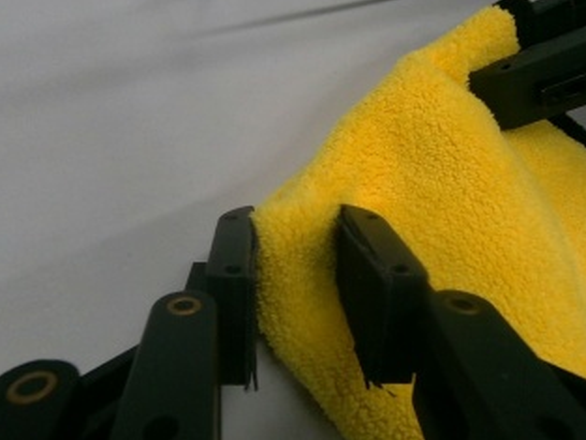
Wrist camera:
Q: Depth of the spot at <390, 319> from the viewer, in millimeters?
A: The distance between the lens and the spot at <390, 319> is 75 mm.
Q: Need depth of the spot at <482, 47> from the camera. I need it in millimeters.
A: Seen from the camera, the spot at <482, 47> lies at a depth of 133 mm.
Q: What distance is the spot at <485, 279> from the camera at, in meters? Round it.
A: Along the camera's viewing axis, the spot at <485, 279> is 0.10 m out.
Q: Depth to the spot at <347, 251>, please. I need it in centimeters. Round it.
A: From the viewpoint of this photo, the spot at <347, 251> is 9 cm away.
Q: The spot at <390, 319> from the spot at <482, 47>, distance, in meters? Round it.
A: The Euclidean distance from the spot at <390, 319> to the spot at <482, 47> measures 0.10 m.
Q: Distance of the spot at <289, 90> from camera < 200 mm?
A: yep
